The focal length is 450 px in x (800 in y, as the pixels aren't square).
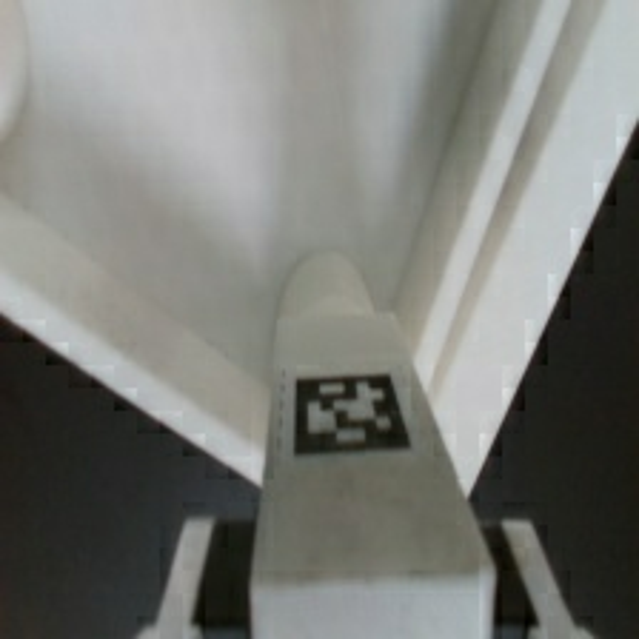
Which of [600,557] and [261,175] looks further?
[600,557]

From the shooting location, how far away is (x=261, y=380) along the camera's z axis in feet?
0.515

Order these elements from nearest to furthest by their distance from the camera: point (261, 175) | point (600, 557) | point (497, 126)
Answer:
point (497, 126)
point (261, 175)
point (600, 557)

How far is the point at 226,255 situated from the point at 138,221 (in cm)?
2.8

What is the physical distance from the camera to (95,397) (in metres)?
0.155

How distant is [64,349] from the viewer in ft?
0.395

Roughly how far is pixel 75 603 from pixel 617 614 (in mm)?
224

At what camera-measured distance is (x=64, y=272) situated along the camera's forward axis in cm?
13.0

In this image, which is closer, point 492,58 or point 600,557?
point 492,58

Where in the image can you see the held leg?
(355, 457)

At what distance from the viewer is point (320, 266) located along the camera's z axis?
0.146m

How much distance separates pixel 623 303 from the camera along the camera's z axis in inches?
6.53

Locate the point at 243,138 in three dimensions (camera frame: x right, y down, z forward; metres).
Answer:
(-0.025, -0.031, 0.140)

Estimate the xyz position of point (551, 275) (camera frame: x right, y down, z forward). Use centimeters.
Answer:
(6.5, -0.6, 13.0)

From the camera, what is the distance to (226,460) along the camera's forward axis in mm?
132

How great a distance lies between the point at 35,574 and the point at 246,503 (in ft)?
0.259

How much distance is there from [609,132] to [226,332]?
118mm

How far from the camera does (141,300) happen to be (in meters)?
0.145
